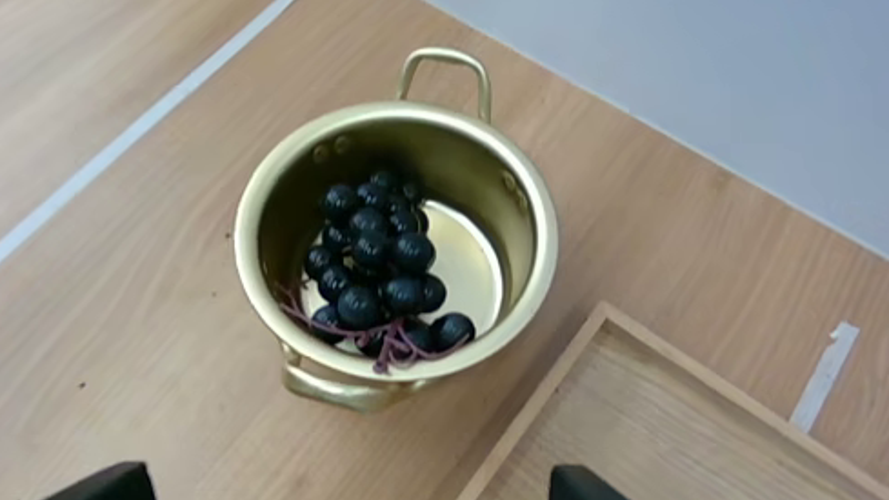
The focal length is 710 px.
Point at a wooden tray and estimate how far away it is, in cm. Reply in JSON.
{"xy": [728, 475], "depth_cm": 37.5}
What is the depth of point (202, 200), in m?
0.45
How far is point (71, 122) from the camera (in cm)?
47.3
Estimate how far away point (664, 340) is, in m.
0.39
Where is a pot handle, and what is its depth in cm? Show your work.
Pixel: (368, 399)
Edge pixels: (282, 368), (402, 398)
Apparent span = sqrt((402 - 282)^2 + (398 - 368)^2) = 124 px
True span: about 5.5 cm
Distance = focal length * true span / apparent span = 710 * 5.5 / 124 = 31.5 cm
